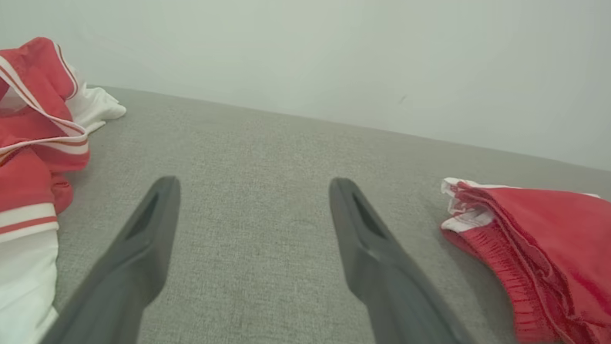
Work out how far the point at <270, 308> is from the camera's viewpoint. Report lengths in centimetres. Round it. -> Around 22 cm.
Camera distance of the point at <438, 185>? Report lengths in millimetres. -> Around 389 mm.
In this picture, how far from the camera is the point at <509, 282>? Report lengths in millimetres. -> Around 252 mm.
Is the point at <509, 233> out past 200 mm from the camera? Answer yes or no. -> Yes.
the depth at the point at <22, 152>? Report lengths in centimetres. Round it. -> Around 21 cm.
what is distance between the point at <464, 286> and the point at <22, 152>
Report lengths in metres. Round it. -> Around 0.31 m.
